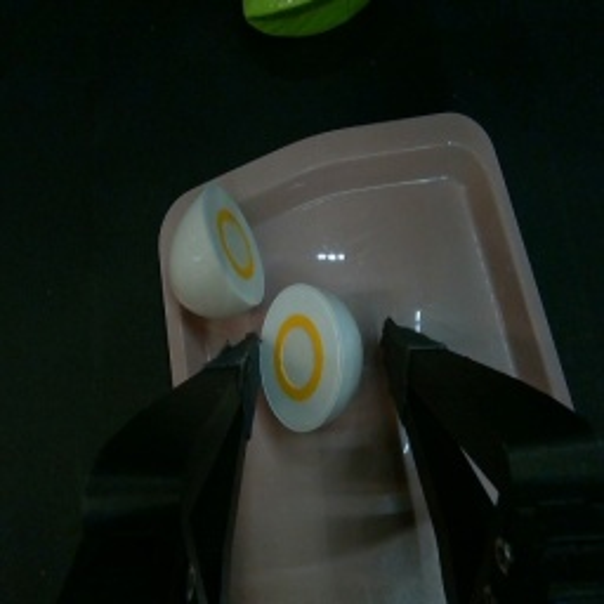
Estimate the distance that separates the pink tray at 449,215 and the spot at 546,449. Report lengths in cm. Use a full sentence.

The Euclidean distance from the pink tray at 449,215 to the spot at 546,449 measures 11 centimeters.

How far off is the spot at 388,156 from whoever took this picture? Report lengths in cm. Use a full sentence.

The distance from the camera to the spot at 388,156 is 16 centimeters.

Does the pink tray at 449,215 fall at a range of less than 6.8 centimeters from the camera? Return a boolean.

false

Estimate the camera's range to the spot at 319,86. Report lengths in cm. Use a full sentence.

The spot at 319,86 sits 18 centimeters from the camera.

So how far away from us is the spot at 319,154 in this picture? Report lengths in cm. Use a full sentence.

The camera depth at the spot at 319,154 is 16 centimeters.

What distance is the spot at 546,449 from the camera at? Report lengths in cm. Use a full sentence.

The distance between the lens and the spot at 546,449 is 7 centimeters.

